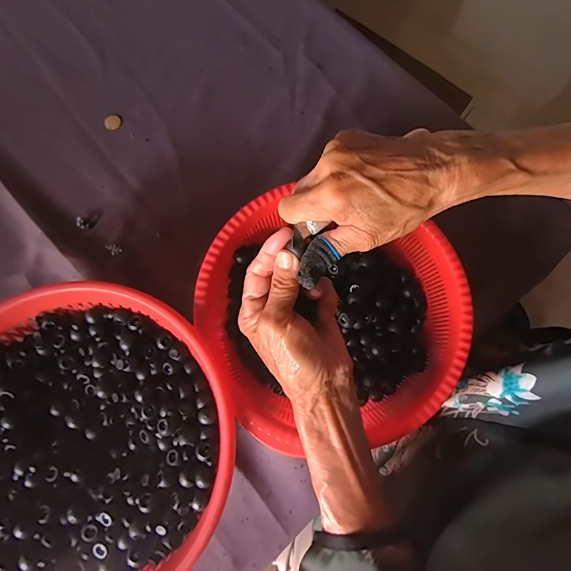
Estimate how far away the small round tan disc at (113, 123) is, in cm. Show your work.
Opposite edges: (103, 122), (122, 122)
Actual size ≈ 2.4 cm
Size in the image = 122 - 103 = 19 px
Focal length ≈ 380 px
Distance = focal length × actual size / size in the image = 380 × 2.4 / 19 = 48.0 cm
